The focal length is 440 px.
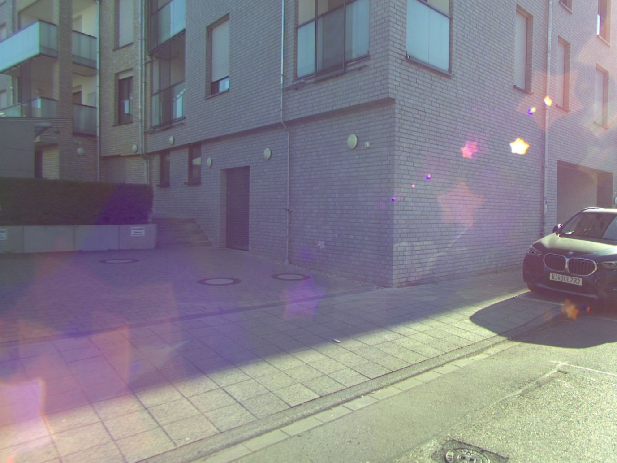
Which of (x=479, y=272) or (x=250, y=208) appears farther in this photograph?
(x=250, y=208)

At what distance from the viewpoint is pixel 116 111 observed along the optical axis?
60.3 feet

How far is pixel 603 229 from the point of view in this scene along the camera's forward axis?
8467mm

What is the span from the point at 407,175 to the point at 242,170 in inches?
226

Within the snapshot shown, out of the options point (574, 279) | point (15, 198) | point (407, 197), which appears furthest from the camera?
point (15, 198)

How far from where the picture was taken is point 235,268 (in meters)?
9.11

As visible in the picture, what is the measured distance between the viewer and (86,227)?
11441mm

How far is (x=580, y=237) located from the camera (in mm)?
7291

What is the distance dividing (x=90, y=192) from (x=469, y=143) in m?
9.14

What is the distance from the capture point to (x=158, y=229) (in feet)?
42.8

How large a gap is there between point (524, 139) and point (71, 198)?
11.4 metres

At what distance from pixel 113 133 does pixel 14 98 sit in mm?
6015

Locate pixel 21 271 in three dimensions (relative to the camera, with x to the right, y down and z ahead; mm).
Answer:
(-4886, 653, 8152)

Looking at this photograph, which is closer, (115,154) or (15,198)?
(15,198)

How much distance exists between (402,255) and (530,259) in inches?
87.5

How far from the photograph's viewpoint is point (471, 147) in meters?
9.42

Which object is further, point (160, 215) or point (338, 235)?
point (160, 215)

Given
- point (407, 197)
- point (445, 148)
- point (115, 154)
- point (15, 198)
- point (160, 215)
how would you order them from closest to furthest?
point (407, 197)
point (445, 148)
point (15, 198)
point (160, 215)
point (115, 154)

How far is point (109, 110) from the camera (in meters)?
18.4

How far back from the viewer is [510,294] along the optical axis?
7567 millimetres

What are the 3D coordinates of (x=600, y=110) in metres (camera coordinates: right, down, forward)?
(10.45, -4.18, 14.93)

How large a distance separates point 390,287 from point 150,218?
327 inches

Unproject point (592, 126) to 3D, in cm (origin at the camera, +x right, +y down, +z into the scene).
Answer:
(958, -342, 1411)
